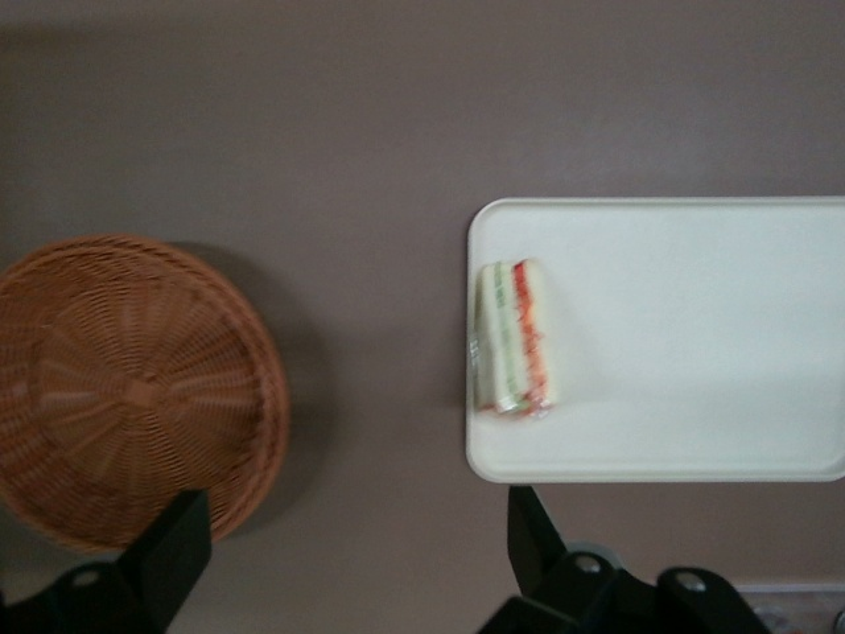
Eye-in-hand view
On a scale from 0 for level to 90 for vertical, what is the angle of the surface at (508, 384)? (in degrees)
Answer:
42
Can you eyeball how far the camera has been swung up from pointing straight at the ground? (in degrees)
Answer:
8
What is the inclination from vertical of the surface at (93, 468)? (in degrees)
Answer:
89
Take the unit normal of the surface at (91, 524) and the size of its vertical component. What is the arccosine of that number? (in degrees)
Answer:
56
